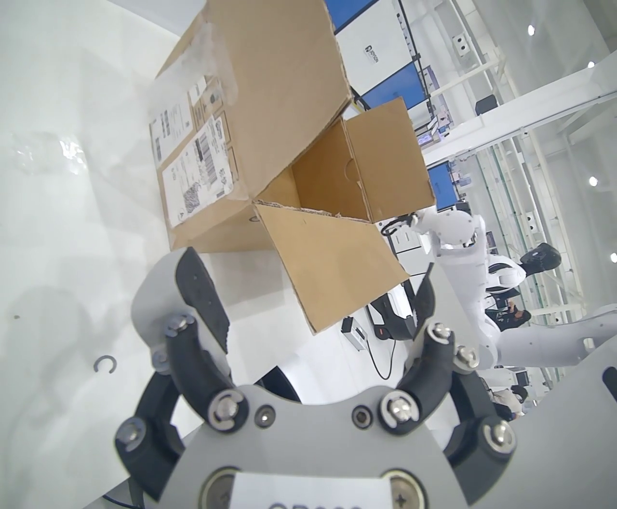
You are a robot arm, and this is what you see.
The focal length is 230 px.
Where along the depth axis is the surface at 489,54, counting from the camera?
That's 428.8 cm.
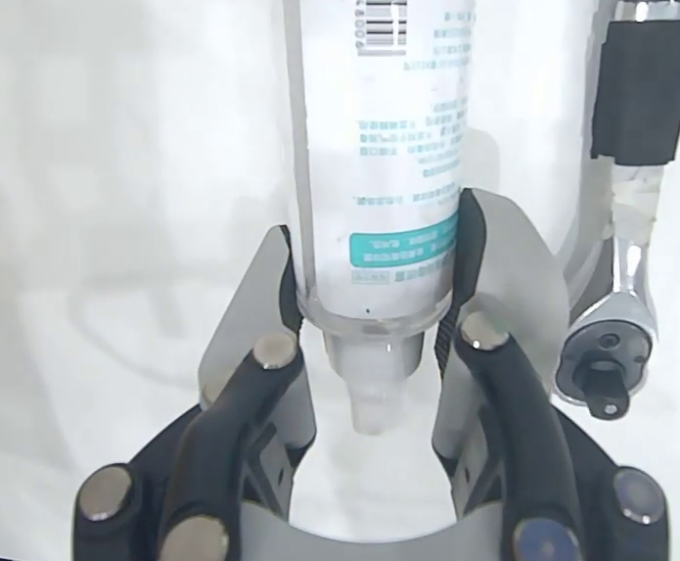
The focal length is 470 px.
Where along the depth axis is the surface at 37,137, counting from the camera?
That's 16.5 cm.
